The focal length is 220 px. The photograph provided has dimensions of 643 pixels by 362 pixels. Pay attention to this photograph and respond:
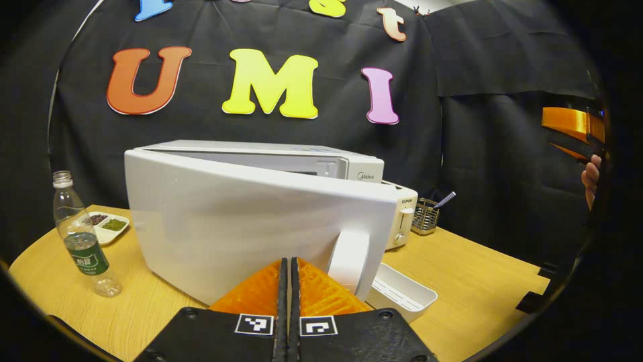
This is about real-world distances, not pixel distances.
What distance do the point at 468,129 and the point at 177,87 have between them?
1246 millimetres

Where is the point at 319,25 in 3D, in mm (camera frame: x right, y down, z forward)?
(16, -740, 680)

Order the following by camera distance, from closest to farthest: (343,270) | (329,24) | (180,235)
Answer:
(343,270) < (180,235) < (329,24)

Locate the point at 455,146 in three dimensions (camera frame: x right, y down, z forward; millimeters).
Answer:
(678, -177, 915)

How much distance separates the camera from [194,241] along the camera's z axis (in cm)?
17.8

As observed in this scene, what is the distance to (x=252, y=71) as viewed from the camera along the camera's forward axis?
0.622 metres

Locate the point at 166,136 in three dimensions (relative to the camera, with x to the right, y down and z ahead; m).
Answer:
(-0.478, -0.149, 0.524)

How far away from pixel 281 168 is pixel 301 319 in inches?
9.96

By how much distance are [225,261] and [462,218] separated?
1.119 metres

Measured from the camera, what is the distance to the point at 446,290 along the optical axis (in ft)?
0.996

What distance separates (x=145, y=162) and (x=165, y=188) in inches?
1.78

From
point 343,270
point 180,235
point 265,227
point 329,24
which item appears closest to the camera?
point 343,270

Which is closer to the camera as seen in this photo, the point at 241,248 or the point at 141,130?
the point at 241,248

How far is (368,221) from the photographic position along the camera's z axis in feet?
0.481

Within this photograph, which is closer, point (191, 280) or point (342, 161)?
point (191, 280)

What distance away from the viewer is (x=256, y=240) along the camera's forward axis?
16.1 centimetres

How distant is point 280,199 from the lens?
150mm

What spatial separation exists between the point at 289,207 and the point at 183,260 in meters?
0.161

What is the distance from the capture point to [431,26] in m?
0.836

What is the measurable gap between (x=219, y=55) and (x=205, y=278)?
74.7 centimetres

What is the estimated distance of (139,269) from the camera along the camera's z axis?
0.797 ft

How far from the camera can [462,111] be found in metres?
0.857
